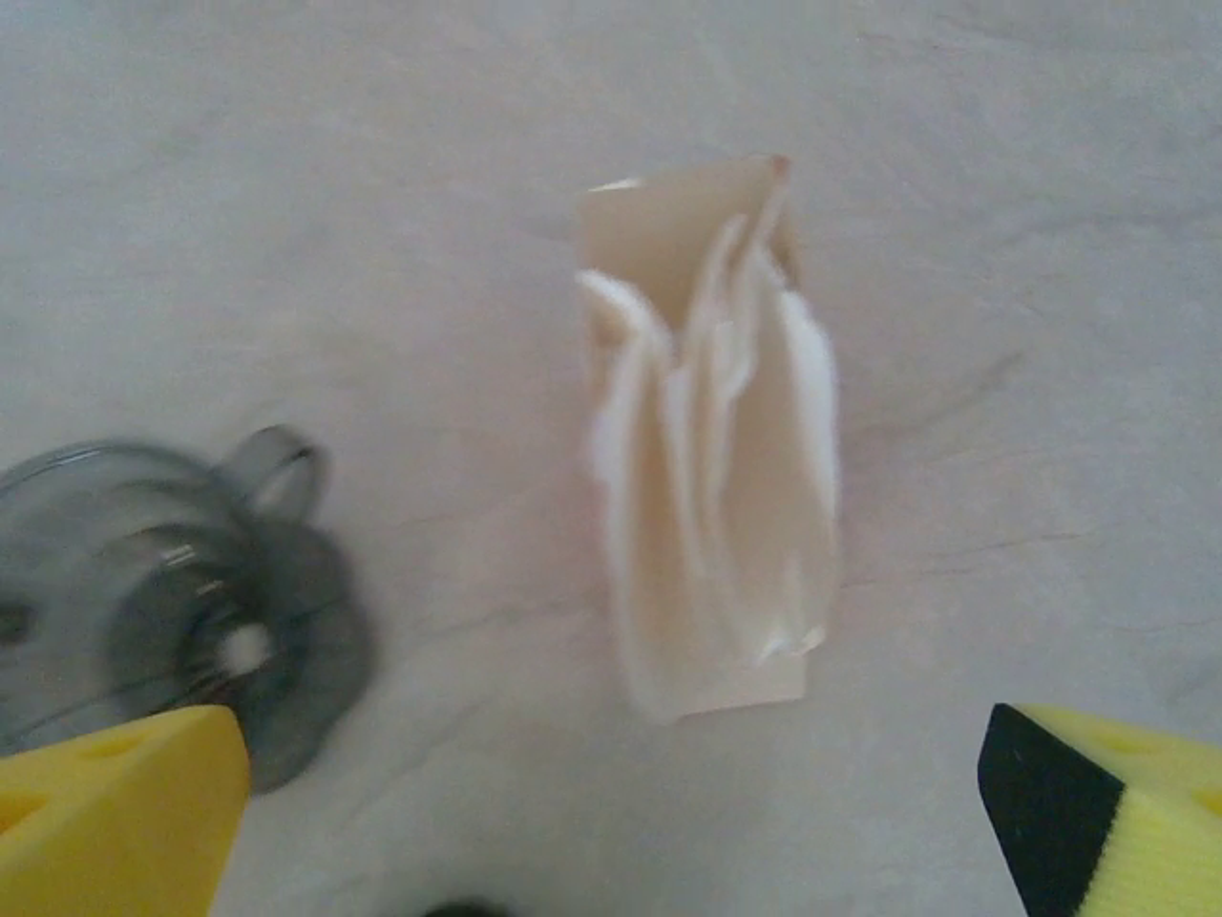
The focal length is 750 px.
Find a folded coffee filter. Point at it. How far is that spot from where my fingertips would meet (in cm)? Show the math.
Where the fingertips would meet: at (614, 744), depth ≈ 9.3 cm
Folded coffee filter: at (711, 440), depth ≈ 17.7 cm
Forward = object depth - fingertip depth = 17.7 - 9.3 = 8.4 cm
Right of the fingertips ≈ 2.4 cm
Down from the fingertips ≈ -4.0 cm
Distance = sqrt(forward^2 + right^2 + down^2) = sqrt(8.4^2 + 2.4^2 + (-4.0)^2) = 9.6 cm
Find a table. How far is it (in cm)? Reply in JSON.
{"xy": [384, 191], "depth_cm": 31.4}
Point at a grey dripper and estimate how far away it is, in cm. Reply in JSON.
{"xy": [163, 575], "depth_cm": 23.5}
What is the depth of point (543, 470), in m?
0.278
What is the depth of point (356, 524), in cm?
27.5
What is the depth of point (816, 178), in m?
0.306
